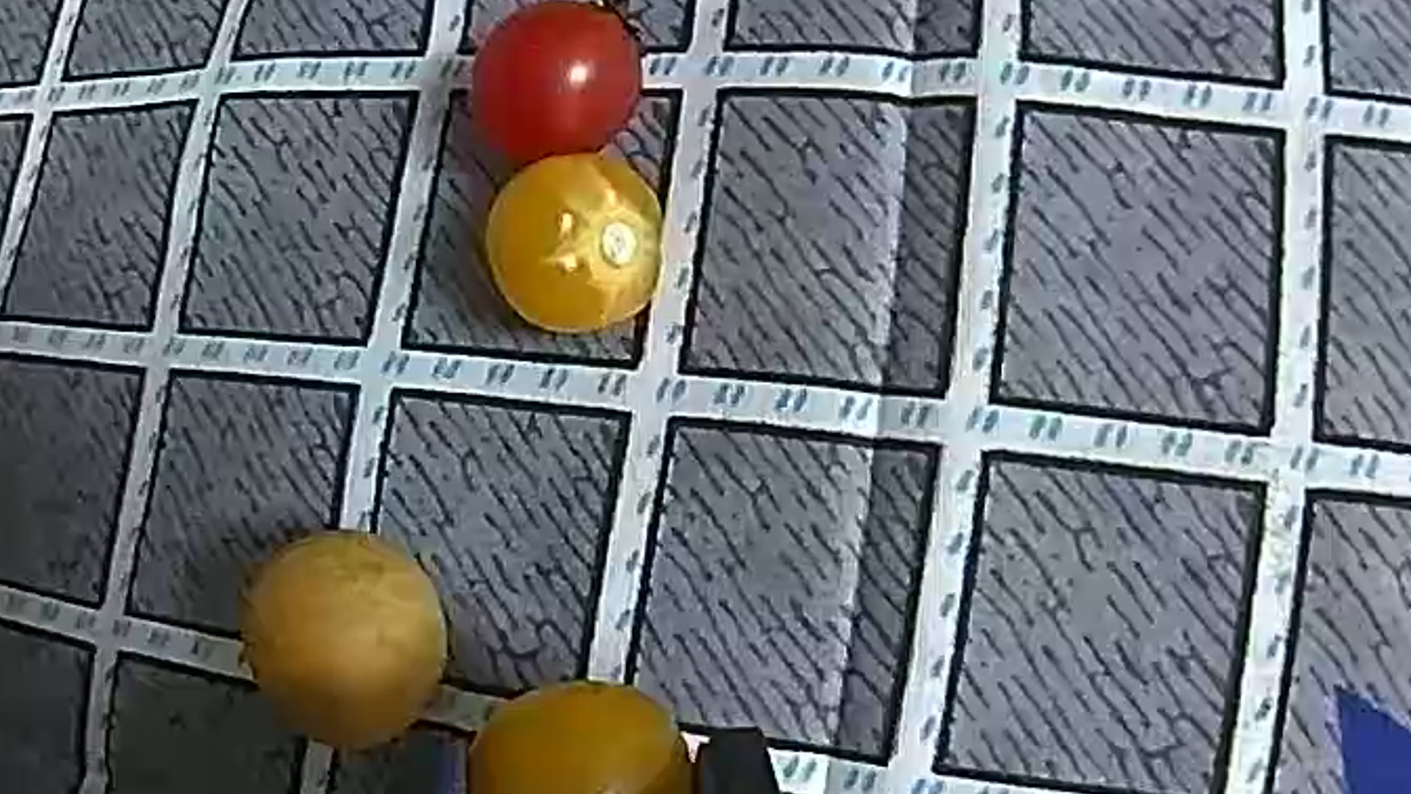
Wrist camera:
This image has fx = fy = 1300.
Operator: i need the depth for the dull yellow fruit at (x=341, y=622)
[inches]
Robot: 6.0 in
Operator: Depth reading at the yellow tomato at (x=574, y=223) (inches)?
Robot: 5.9 in
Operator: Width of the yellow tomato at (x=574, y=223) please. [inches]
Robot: 0.8 in
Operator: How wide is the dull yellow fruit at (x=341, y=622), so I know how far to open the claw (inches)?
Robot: 1.0 in
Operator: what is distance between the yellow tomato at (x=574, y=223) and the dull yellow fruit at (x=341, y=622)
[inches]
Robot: 2.1 in
